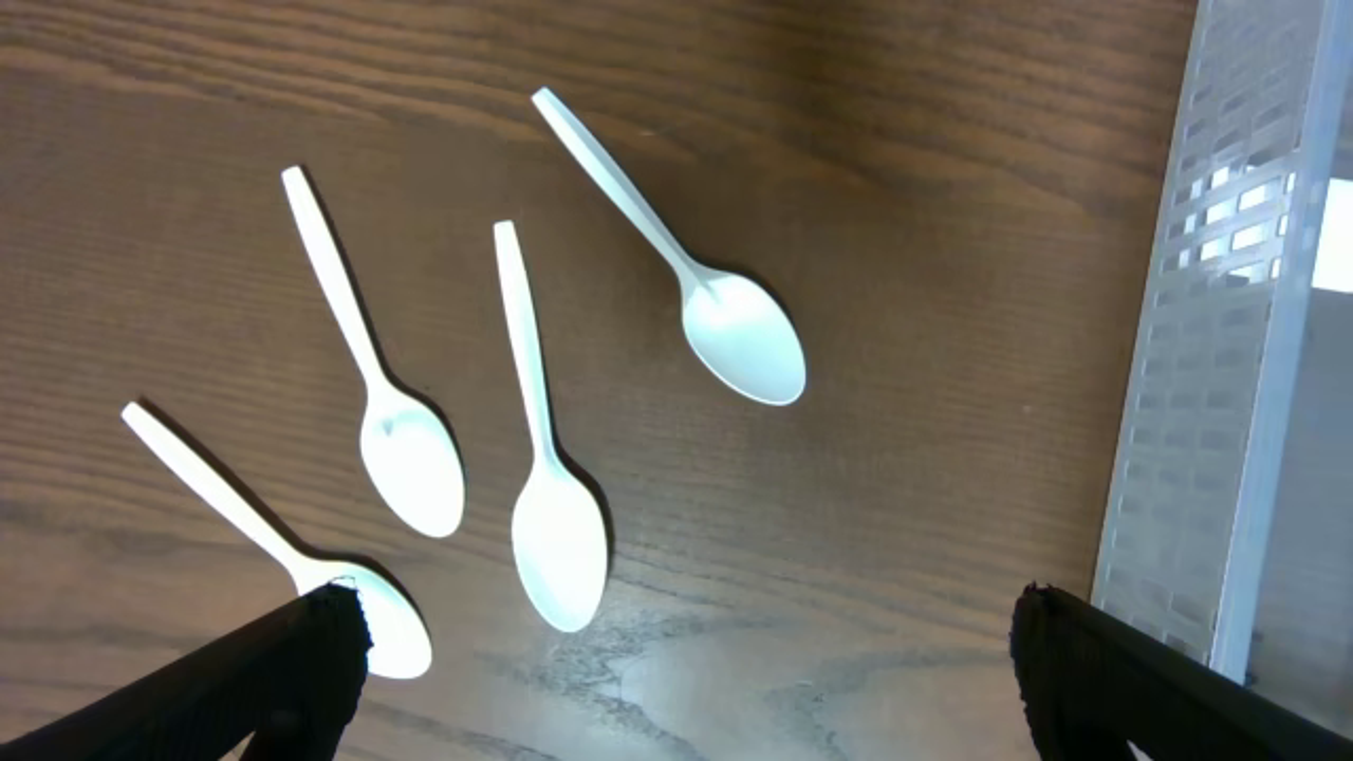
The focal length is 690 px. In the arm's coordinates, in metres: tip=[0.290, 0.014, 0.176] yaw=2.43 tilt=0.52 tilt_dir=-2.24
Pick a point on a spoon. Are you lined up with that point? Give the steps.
Spoon: pixel (411, 457)
Going straight down, the gripper lands at: (690, 491)
Gap right in the picture ≈ -0.116 m
Gap up in the picture ≈ 0.012 m
Picture right, in the arm's axes = (cos(yaw), sin(yaw)) = (cos(2.43), sin(2.43)) = (-0.757, 0.653)
Picture up, in the arm's axes = (-sin(yaw), cos(yaw)) = (-0.653, -0.757)
Move = gap right × picture right + gap up × picture up = -0.116 × (-0.757, 0.653) + 0.012 × (-0.653, -0.757) = (0.080, -0.085) m
New position = tip + move = (0.290, 0.014) + (0.080, -0.085) = (0.370, -0.071) m
Distance to move = √(0.080² + (-0.085)²) = 0.117 m
Lined up (within 0.02 m)? 0.117 ≥ 0.02, so no
